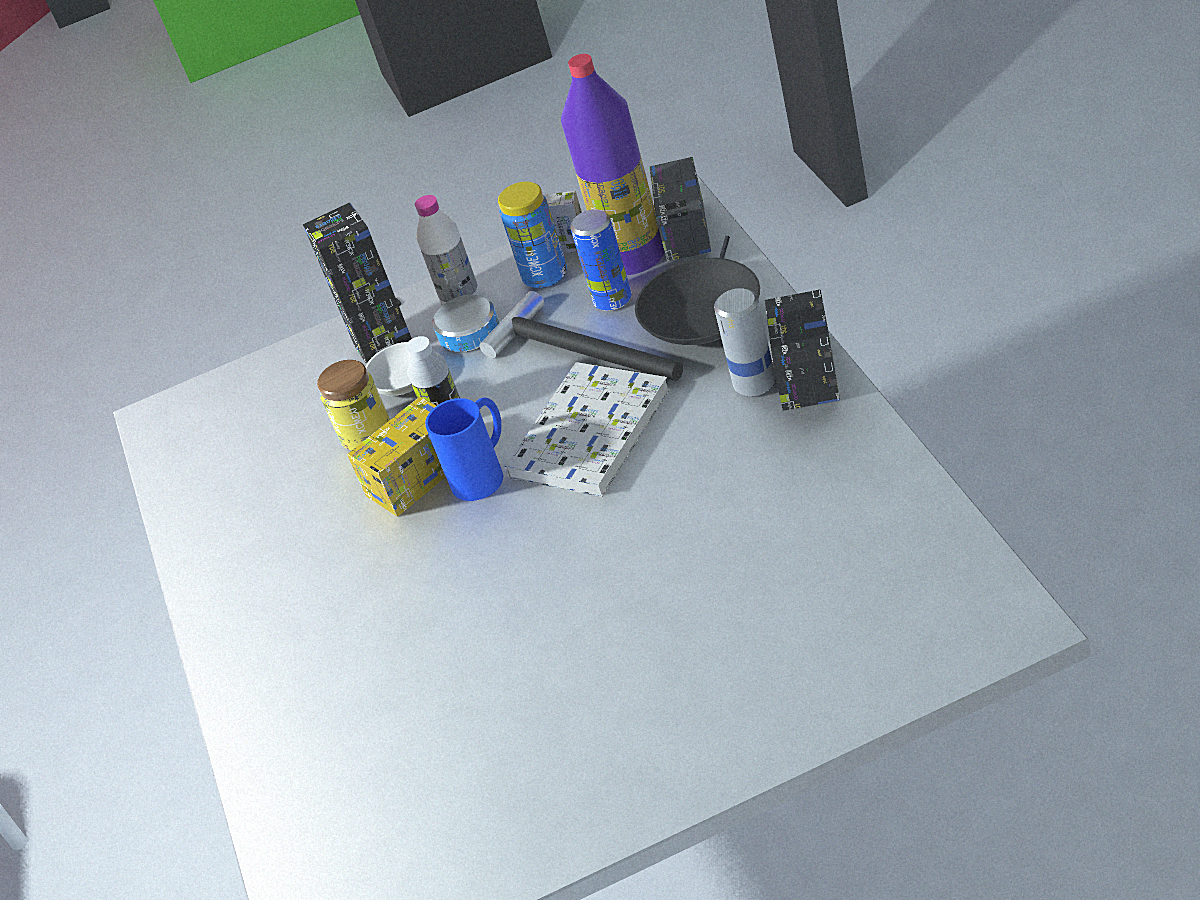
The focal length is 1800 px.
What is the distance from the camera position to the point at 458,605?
6.766 feet

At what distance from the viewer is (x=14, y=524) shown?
363.2 centimetres

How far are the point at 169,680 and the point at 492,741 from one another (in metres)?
1.466

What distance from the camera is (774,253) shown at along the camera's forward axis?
12.124ft

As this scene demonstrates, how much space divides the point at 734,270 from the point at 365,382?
499mm

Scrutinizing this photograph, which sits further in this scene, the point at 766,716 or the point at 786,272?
the point at 786,272

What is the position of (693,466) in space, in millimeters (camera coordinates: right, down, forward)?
(111, 20, 2137)

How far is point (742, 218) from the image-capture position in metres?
3.806

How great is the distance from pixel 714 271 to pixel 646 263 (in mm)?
112

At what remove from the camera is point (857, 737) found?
1.803 meters

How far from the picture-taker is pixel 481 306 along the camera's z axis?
2399 mm

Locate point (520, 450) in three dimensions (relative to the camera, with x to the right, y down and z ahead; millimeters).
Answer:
(-97, 1, 2197)

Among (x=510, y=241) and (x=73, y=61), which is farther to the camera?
(x=73, y=61)

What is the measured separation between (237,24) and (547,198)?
2.563 m

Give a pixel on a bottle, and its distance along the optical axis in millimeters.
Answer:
(610, 164), 2311 millimeters

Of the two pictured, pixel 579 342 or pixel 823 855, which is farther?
pixel 823 855

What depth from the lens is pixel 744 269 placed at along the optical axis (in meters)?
2.326

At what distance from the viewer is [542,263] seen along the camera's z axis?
2.421m
